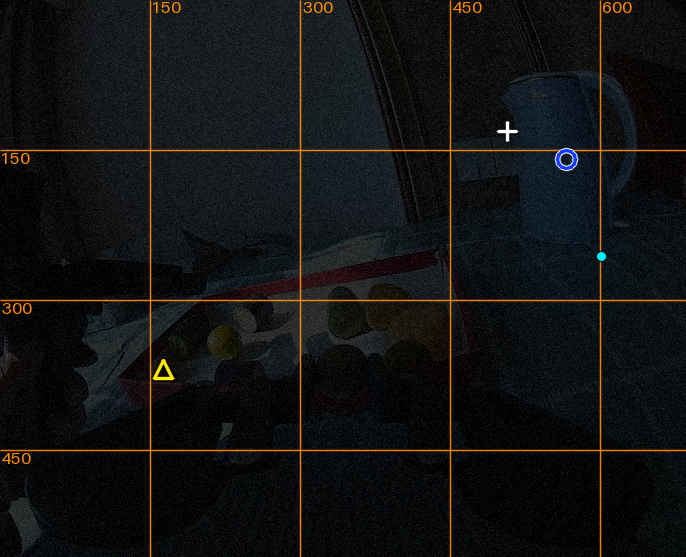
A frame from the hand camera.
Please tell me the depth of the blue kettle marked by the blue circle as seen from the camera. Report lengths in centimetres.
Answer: About 31.2cm
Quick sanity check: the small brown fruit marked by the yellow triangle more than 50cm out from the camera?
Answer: Nope
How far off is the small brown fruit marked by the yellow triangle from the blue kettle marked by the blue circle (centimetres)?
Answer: About 52.7cm
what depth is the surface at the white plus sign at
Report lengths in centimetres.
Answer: About 56.7cm
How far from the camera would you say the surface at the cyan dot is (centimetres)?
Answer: About 28.8cm
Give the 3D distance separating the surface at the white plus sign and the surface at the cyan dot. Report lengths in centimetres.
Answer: About 41.2cm
